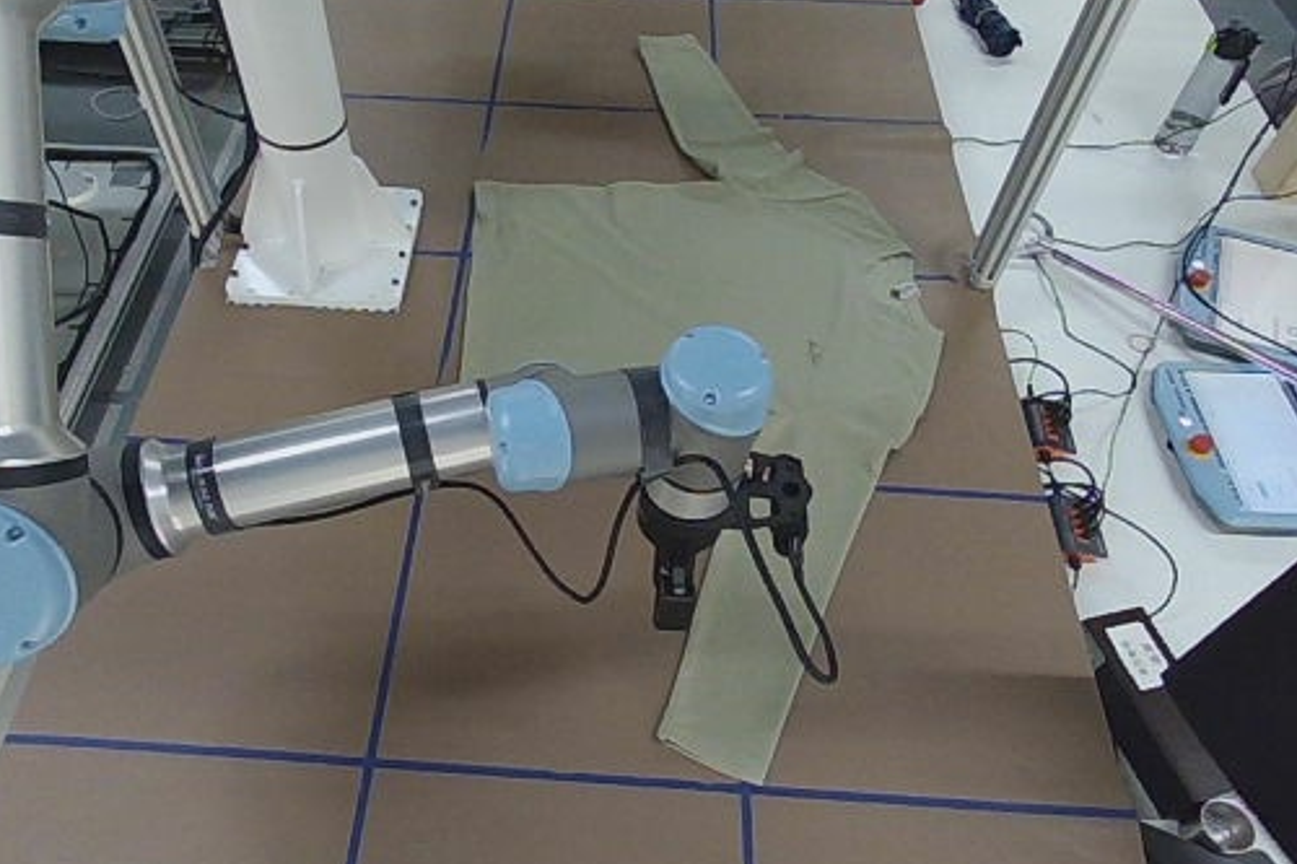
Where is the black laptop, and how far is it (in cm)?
(1269, 725), 89.7 cm
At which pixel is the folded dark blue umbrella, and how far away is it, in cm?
(989, 22), 199.4 cm
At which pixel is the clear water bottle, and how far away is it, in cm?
(1204, 92), 183.4 cm
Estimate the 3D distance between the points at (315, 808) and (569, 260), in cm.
87.2
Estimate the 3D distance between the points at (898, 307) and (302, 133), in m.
0.872
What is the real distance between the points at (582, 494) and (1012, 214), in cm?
71.7
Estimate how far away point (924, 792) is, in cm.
100.4
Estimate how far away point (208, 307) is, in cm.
140.5
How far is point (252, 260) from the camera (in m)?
1.448
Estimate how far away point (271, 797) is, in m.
1.001
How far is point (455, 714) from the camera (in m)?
1.051
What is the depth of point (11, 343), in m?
0.579
